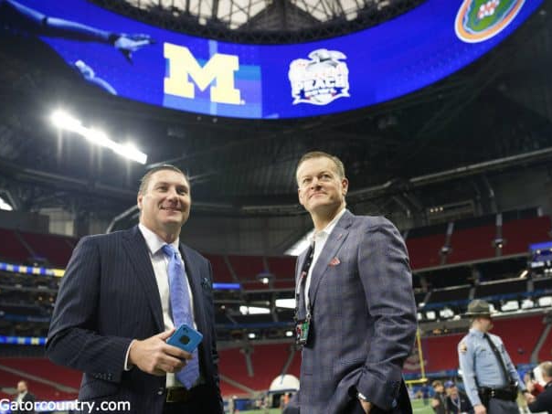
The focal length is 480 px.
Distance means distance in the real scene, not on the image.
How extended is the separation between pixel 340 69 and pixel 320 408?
24.6m

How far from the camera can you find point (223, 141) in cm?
2943

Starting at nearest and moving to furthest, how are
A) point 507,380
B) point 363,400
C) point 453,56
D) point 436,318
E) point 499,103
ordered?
point 363,400
point 507,380
point 453,56
point 499,103
point 436,318

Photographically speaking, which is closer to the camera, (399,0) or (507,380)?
(507,380)

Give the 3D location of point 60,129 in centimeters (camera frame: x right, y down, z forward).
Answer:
(-1176, -425, 2649)

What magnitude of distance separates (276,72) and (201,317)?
2447 centimetres

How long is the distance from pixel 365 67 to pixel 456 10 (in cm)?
504

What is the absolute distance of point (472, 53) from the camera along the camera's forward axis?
21.4 metres

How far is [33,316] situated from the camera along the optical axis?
28.6 metres

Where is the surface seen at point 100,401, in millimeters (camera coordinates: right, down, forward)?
(-862, 955, 2371)

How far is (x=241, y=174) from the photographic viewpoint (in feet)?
111

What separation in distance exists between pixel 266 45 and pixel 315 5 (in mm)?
4692

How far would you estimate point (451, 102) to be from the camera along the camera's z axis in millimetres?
25143

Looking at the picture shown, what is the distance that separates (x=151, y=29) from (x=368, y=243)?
24855 mm

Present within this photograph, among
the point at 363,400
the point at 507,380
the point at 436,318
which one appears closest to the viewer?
the point at 363,400

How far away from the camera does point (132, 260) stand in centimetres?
269

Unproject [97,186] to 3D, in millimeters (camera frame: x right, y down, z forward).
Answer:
(-10757, -1210, 29142)

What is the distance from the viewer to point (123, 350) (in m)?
2.32

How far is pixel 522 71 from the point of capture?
81.0 feet

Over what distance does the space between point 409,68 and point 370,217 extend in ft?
75.4

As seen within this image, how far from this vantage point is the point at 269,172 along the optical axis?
34178 millimetres

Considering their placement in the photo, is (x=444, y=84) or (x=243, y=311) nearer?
(x=444, y=84)

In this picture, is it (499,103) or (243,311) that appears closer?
(499,103)
